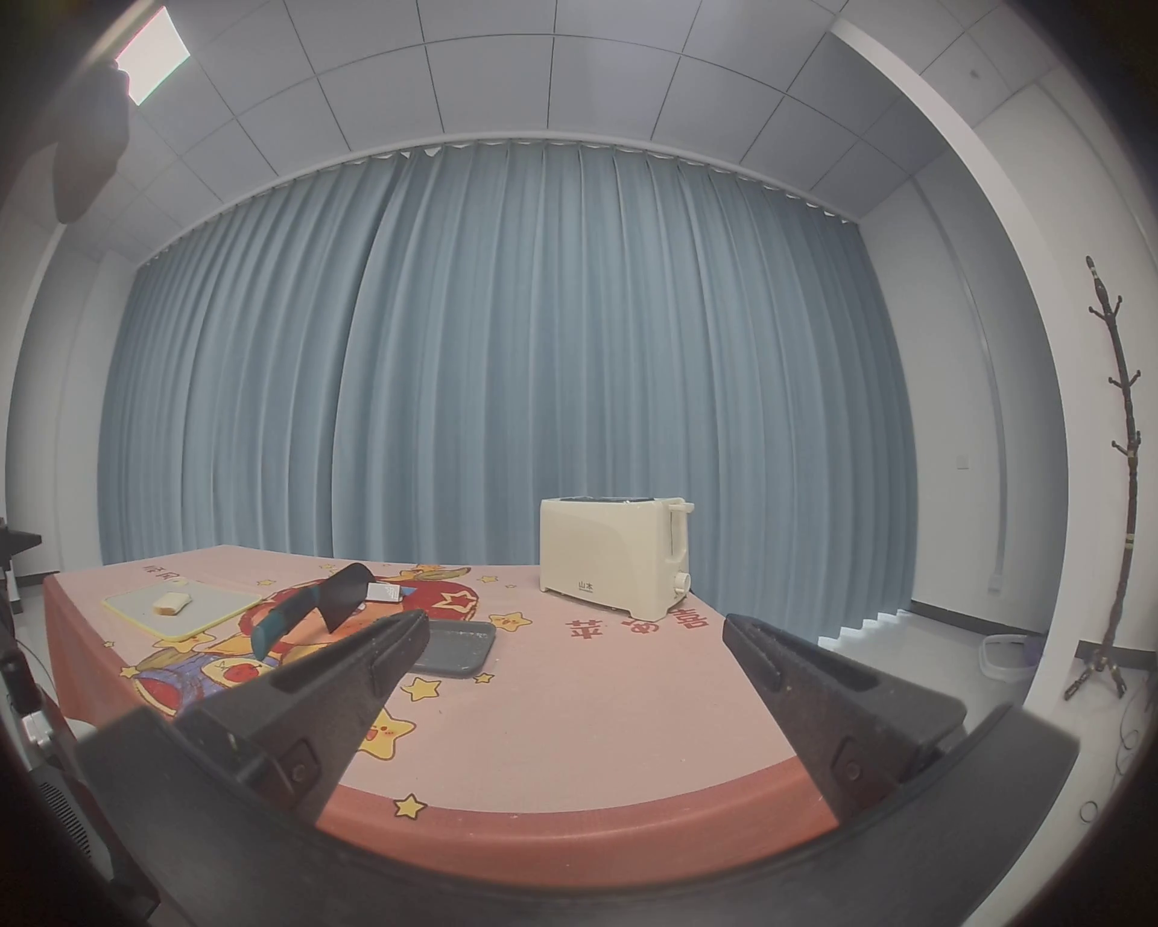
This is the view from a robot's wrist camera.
Measure the width of the cream toaster at (616, 572) from the image. Answer: Approximately 16 centimetres
the grey tray at (457, 647) vs the cream toaster at (616, 572), which is further away Answer: The cream toaster
In this picture, how far from the camera is the teal handle at (309, 602)? Answer: Approximately 27 centimetres
